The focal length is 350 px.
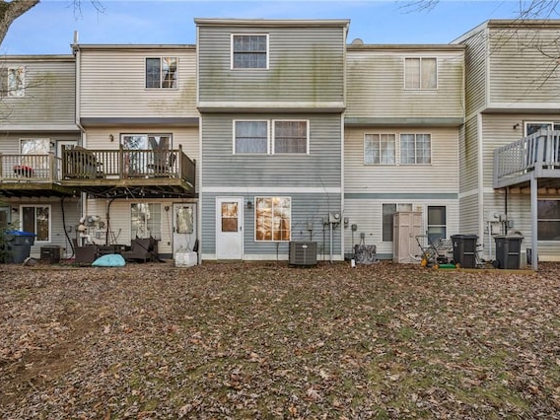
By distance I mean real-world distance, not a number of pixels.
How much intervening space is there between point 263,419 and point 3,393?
3228 mm

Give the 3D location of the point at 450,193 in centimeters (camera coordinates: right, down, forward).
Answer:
(645, -62, 1342)

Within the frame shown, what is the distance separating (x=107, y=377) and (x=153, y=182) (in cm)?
776

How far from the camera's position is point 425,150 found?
13552mm

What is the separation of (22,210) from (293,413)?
15.0 meters

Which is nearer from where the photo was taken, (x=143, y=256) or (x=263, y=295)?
(x=263, y=295)

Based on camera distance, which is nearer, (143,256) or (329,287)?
(329,287)

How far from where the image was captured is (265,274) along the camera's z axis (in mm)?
9642

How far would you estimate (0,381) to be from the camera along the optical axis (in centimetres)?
439

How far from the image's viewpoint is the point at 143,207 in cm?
1357

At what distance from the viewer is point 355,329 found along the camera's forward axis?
17.9 ft

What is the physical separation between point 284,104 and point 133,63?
6108 mm

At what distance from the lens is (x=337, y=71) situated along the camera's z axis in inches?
473

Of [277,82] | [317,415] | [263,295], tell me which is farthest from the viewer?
[277,82]

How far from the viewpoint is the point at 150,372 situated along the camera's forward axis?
437 cm

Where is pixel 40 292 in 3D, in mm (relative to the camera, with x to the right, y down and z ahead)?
(-5128, 1765, 7402)

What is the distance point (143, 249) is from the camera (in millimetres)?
12327

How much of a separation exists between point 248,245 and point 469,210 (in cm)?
800

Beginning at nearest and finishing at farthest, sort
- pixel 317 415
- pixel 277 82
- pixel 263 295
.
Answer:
pixel 317 415, pixel 263 295, pixel 277 82

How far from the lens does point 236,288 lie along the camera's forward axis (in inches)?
309

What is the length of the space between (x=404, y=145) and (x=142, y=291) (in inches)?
421

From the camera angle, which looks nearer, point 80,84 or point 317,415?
point 317,415

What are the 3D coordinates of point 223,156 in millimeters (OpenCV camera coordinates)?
(-1982, -1875, 12174)
